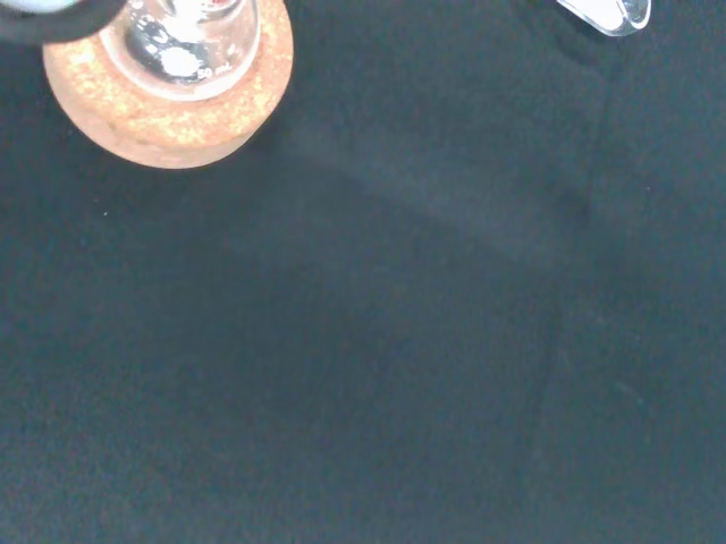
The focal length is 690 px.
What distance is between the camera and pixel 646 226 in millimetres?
349

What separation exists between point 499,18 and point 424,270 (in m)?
0.127

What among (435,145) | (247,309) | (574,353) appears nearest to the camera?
(247,309)

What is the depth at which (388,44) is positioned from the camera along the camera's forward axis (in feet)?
0.973

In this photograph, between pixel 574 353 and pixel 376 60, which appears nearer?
pixel 376 60

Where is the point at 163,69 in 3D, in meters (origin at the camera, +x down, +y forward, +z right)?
(-0.064, 0.219, -0.063)

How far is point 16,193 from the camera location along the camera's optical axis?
0.752 feet

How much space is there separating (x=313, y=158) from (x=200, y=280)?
6.7 centimetres

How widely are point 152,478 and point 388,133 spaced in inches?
6.40

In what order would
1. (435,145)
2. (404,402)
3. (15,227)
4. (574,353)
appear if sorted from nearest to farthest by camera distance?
(15,227) → (404,402) → (435,145) → (574,353)

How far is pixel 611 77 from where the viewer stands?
351mm

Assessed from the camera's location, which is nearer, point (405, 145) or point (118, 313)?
point (118, 313)

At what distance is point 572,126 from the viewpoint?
1.102 feet

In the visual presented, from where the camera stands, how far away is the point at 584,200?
1.097 feet

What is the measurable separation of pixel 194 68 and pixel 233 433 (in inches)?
4.98

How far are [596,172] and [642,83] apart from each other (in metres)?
0.061

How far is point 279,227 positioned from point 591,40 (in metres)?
0.193

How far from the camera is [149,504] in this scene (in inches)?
9.28

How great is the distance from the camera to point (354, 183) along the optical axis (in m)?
0.282

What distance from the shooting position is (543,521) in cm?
30.3

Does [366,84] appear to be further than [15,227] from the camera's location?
Yes

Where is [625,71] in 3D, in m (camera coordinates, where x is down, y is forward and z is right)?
(-0.102, 0.355, 0.132)

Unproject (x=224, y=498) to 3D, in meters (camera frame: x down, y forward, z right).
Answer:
(0.080, 0.246, -0.050)
